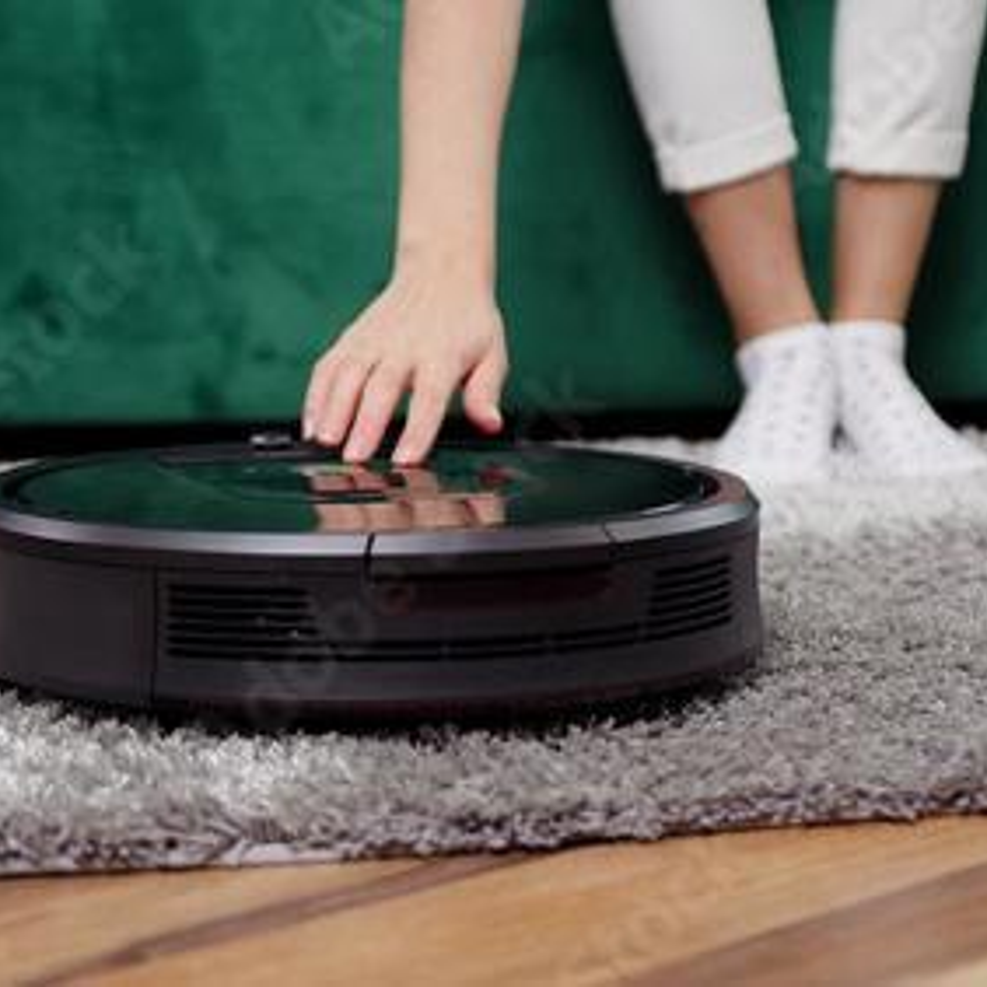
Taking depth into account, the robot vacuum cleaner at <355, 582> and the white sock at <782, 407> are 2.2ft apart.
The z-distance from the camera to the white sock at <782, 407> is 5.3ft.
